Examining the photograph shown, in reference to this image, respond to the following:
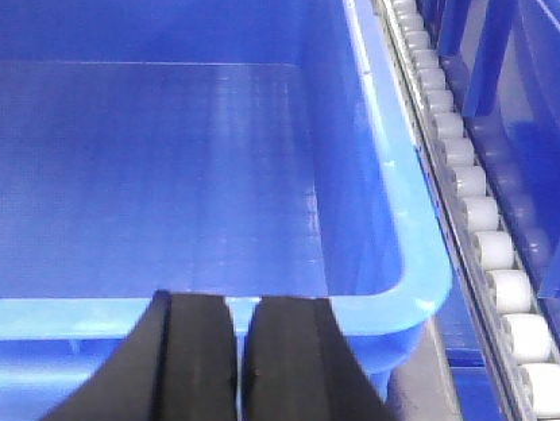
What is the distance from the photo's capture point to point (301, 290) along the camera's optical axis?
0.41 metres

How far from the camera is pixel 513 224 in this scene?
0.47 meters

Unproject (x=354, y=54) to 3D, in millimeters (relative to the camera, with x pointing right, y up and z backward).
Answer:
(37, 78, -337)

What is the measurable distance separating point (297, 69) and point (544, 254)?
10.68 inches

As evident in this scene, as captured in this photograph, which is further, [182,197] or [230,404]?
[182,197]

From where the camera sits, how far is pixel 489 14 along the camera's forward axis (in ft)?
1.58

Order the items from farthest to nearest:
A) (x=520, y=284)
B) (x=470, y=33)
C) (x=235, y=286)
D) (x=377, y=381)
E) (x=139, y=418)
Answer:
(x=470, y=33) → (x=520, y=284) → (x=235, y=286) → (x=377, y=381) → (x=139, y=418)

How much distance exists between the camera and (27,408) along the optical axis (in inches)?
8.42

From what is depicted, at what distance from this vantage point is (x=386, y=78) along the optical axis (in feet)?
1.03

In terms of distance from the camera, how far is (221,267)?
16.73 inches

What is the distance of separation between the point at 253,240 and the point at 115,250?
3.60 inches

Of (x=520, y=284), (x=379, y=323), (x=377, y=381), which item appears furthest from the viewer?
(x=520, y=284)

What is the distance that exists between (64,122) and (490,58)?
334 millimetres

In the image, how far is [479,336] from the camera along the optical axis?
1.418 feet

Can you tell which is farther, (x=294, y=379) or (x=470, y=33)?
(x=470, y=33)

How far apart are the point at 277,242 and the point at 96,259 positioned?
0.391 ft

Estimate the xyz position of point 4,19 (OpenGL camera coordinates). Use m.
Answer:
(-0.243, 0.169, -0.570)

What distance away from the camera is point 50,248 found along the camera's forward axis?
1.413 feet

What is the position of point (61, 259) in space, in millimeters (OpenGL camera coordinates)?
(-142, -32, -424)

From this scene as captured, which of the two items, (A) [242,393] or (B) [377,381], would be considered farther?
(B) [377,381]

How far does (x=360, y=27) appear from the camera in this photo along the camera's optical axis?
352mm

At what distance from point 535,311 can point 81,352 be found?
0.32 m

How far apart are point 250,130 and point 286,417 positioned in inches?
17.95
